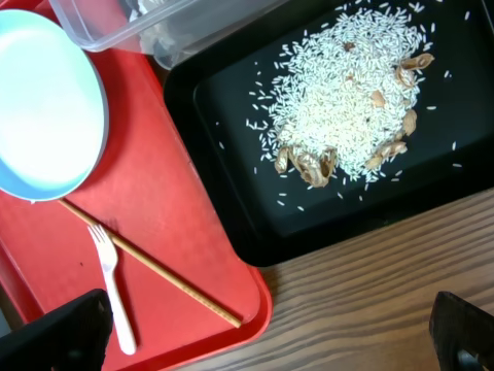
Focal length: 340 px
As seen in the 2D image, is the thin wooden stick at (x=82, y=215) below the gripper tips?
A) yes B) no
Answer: B
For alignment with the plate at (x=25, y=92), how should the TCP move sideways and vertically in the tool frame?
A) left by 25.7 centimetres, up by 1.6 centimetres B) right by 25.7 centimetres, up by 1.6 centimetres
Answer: A
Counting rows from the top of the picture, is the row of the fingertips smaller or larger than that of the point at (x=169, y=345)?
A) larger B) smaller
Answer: B
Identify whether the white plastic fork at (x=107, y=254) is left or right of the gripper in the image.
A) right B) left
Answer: B
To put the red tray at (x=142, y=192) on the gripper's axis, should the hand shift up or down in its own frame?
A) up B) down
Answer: B
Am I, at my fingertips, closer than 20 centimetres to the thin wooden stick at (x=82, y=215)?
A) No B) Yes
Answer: A
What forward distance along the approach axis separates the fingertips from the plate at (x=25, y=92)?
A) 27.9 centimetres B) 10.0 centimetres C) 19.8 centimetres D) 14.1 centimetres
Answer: A
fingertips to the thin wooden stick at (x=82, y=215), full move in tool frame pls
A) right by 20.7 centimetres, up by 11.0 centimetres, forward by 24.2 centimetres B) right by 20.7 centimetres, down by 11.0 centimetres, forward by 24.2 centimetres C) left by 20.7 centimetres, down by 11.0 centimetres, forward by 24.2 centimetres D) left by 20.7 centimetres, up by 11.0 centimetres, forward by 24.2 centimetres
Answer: C
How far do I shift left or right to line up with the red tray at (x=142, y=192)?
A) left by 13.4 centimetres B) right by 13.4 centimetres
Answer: A
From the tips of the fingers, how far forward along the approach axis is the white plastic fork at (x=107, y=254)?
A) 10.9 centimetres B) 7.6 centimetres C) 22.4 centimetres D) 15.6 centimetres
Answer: C
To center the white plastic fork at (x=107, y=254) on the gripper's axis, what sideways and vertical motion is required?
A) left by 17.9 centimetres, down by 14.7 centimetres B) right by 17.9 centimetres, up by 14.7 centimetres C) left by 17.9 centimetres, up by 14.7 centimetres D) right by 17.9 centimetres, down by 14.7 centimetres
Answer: A
